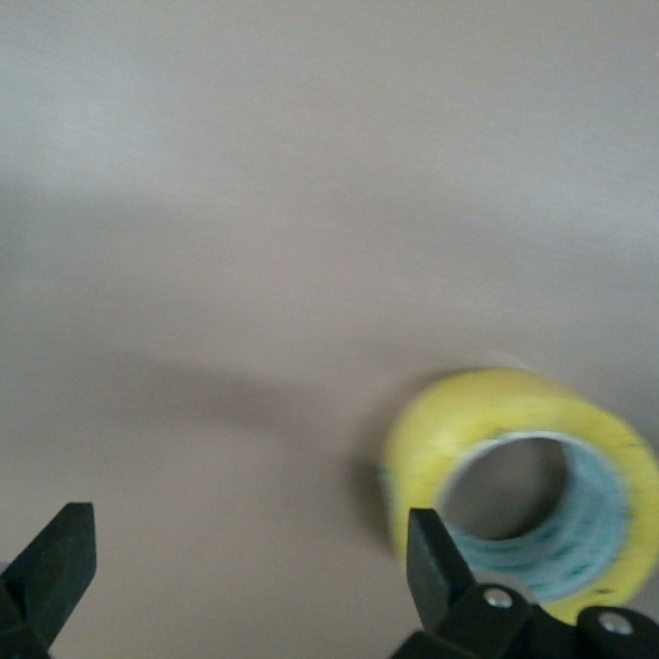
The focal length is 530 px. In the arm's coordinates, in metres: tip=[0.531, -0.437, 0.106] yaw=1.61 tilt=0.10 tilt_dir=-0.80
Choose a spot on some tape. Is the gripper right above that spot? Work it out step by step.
Tape: pixel (597, 548)
Where the gripper would land: (282, 423)
Offset right in the image ≈ 0.142 m
Offset up in the image ≈ -0.045 m
Image right, in the arm's axes = (cos(yaw), sin(yaw)) = (cos(1.61), sin(1.61)) = (-0.039, 0.999)
Image up, in the arm's axes = (-sin(yaw), cos(yaw)) = (-0.999, -0.039)
Move = offset right * image right + offset up * image up = 0.142 * (-0.039, 0.999) + (-0.045) * (-0.999, -0.039) = (0.039, 0.144) m
Goal = tip + move = (0.531, -0.437) + (0.039, 0.144) = (0.570, -0.293) m
Distance to move = sqrt(0.039^2 + 0.144^2) = 0.149 m
Lined up (within 0.02 m)? 0.149 >= 0.02, so no
